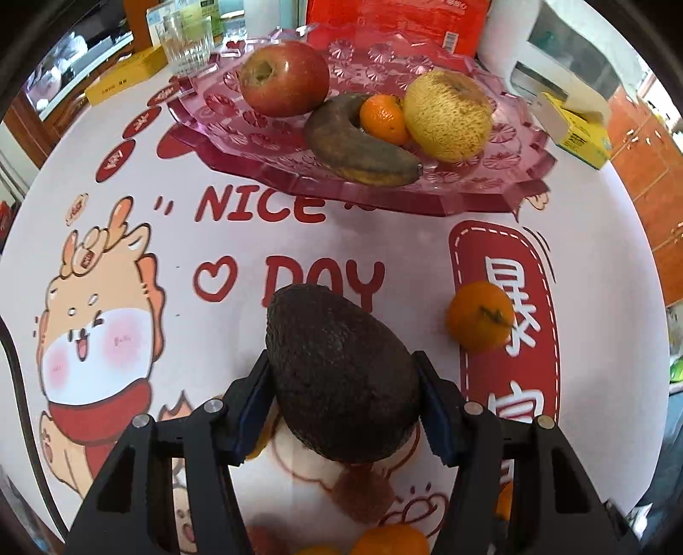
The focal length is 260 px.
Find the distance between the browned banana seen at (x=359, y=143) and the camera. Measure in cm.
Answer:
12.9 cm
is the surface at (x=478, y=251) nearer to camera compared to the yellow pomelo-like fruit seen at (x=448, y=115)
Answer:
nope
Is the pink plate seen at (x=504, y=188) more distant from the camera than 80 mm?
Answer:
yep
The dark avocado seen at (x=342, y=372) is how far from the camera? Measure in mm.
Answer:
79 mm
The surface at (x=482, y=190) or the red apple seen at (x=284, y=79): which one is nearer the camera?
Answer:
the surface at (x=482, y=190)
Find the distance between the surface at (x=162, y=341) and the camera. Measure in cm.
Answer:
12.9 cm
